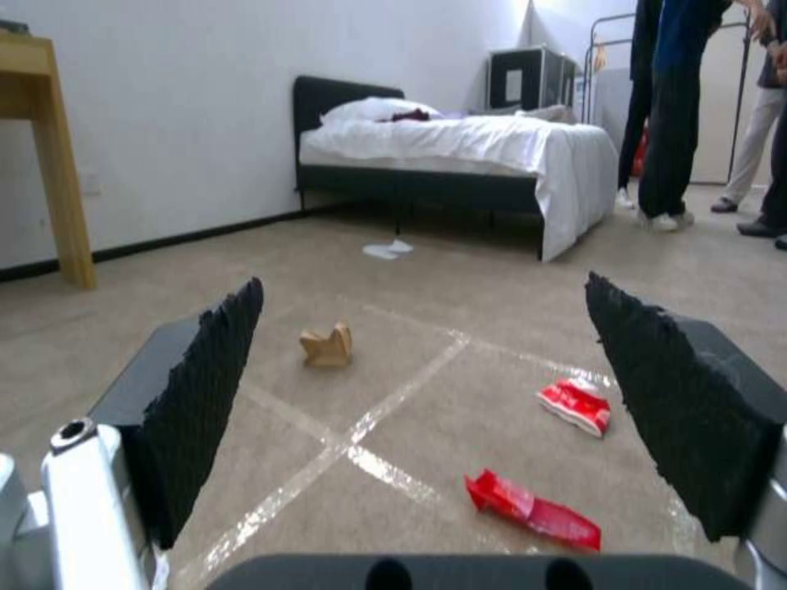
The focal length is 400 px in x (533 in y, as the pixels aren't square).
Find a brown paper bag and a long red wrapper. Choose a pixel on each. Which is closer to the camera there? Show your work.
Brown paper bag: at (328, 346), depth ~ 117.1 cm
Long red wrapper: at (532, 512), depth ~ 68.4 cm
Depths: 68.4 < 117.1
Closer to the camera: long red wrapper
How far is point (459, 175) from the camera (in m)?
2.357
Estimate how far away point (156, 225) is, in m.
2.386
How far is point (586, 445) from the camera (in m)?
0.876
